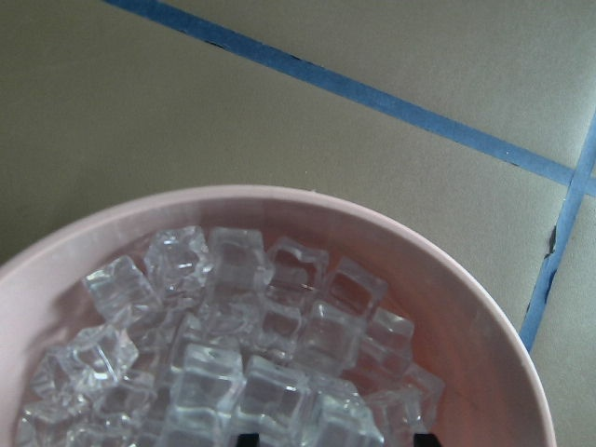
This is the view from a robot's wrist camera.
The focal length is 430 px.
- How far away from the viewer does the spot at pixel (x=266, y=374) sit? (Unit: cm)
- 16.4 cm
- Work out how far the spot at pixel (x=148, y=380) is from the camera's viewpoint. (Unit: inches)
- 6.5 in
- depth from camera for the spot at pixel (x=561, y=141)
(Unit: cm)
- 23.9 cm
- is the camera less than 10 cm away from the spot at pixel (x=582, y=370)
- No
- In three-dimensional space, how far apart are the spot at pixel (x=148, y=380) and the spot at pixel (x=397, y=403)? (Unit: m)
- 0.098 m
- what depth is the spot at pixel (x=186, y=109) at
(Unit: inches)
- 8.3 in
